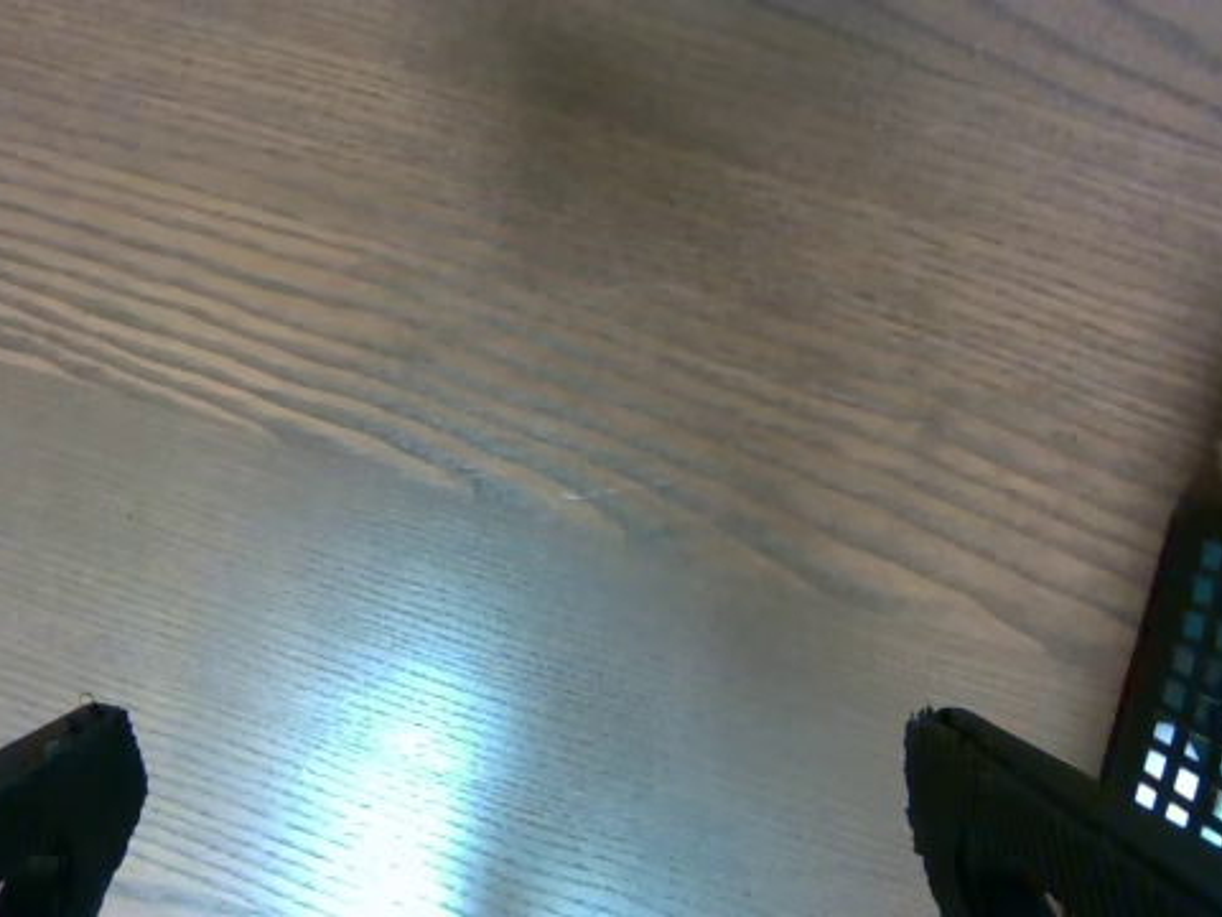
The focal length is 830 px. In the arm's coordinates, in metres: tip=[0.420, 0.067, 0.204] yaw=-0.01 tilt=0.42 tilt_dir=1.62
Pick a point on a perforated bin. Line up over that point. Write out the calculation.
Perforated bin: at (1210, 750)
Going straight down, the gripper lands at: (524, 531)
Gap right in the picture: about 0.231 m
Gap up in the picture: about -0.067 m
Picture right, in the arm's axes = (cos(yaw), sin(yaw)) = (cos(-0.01), sin(-0.01)) = (1.000, -0.010)
Picture up, in the arm's axes = (-sin(yaw), cos(yaw)) = (0.010, 1.000)
Move = gap right * picture right + gap up * picture up = 0.231 * (1.000, -0.010) + (-0.067) * (0.010, 1.000) = (0.230, -0.069) m
Goal = tip + move = (0.420, 0.067) + (0.230, -0.069) = (0.650, -0.002) m
Distance to move = sqrt(0.230^2 + (-0.069)^2) = 0.240 m
Lined up before moving (within 0.02 m)? 0.240 >= 0.02, so no
